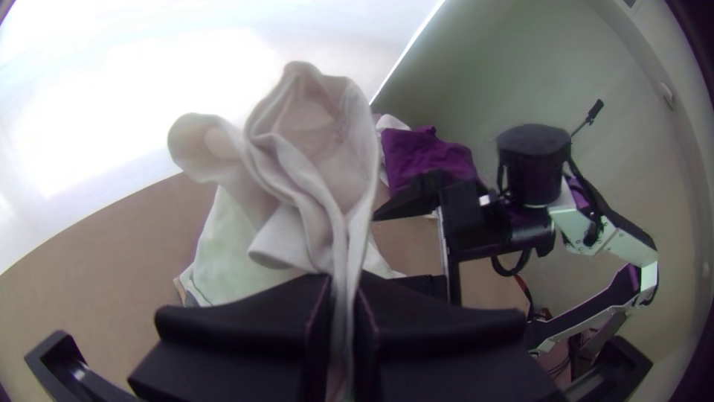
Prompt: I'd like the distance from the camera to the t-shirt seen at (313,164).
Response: 4.6 in or so.

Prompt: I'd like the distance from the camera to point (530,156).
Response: 6.7 in or so.

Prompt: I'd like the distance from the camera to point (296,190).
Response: 4.3 in or so.

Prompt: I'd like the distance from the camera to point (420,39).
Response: 32.1 in or so.

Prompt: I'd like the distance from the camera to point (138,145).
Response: 18.4 in or so.

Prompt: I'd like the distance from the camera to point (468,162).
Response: 23.7 in or so.

